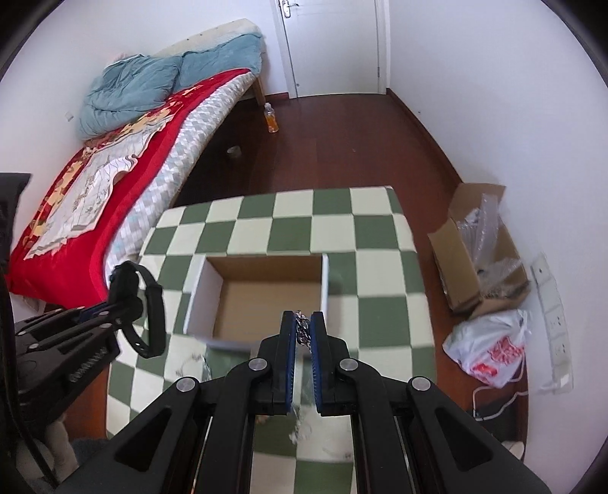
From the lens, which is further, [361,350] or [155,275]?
[155,275]

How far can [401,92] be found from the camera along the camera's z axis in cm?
147.7

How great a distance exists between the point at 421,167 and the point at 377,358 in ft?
4.068

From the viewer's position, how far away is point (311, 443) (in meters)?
0.238

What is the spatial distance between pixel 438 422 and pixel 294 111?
2112 millimetres

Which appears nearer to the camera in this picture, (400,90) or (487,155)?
(487,155)

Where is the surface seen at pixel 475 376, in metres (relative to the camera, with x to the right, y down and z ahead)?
(0.561, 0.382, 0.529)

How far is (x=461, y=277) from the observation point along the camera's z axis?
617 mm

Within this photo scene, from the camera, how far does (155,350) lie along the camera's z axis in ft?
0.499

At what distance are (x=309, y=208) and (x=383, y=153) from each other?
106.9 cm

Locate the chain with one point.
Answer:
(303, 327)

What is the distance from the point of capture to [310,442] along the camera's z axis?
23.8 cm

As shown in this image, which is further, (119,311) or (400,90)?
(400,90)

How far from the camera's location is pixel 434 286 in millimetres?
788

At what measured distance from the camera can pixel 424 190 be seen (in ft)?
3.473

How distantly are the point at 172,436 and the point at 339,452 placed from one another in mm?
290

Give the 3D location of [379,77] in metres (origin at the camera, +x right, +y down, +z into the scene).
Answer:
(0.738, -1.716, 1.638)

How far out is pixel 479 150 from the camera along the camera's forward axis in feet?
2.398
